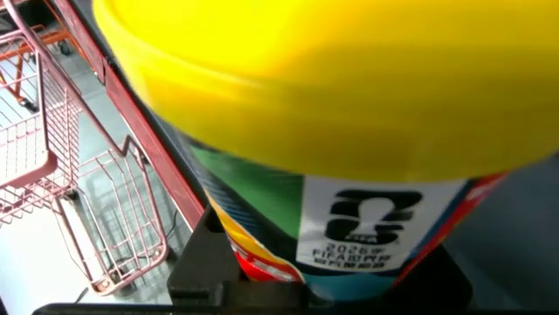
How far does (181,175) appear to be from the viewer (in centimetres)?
29.0

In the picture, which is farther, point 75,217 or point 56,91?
point 75,217

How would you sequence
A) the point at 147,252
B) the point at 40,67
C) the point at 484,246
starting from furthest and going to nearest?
1. the point at 147,252
2. the point at 40,67
3. the point at 484,246

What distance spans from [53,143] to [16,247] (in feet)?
3.190

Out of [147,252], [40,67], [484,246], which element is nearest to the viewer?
[484,246]

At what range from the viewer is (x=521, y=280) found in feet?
0.726

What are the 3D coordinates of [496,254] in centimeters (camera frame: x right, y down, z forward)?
(17.1, 7.5, 23.2)

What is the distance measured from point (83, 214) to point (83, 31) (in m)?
1.090

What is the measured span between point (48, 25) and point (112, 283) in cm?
218.2

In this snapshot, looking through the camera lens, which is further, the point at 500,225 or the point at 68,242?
the point at 68,242

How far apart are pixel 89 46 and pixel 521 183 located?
1.879ft

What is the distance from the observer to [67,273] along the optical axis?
1.169 meters

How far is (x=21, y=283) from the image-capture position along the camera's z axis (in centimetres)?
117.9

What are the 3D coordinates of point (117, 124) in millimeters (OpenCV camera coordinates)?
(-870, -184, 1527)

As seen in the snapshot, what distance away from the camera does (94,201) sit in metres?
1.296

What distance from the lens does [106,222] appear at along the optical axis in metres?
1.250

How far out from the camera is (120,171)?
4.441ft

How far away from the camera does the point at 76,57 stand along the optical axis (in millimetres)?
1998

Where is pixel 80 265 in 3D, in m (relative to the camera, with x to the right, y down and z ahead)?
(-0.803, 0.424, 1.153)

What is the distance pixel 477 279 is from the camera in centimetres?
21.9

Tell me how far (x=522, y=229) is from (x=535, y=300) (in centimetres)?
5.5

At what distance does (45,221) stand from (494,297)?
5.330 feet

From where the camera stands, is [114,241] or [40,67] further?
[114,241]
